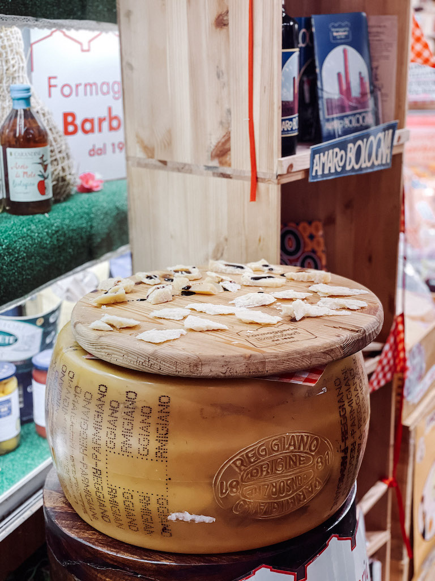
**Taking the wheel of parmigiano reggiano at (202, 450) as the closer one, how much farther is the white sign with red text at (82, 95)? [feet] Roughly is fine. Return JSON.**
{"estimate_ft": 2}

**Where along the depth axis is the crumbled cheese piece at (308, 310), counting from the camera? [feet] Roughly is fine. Return JSON.**
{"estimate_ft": 4}

**Looking at this photo, what's the depth of pixel (375, 462)? [feet] Roughly is fine. Return JSON.**
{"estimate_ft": 7}

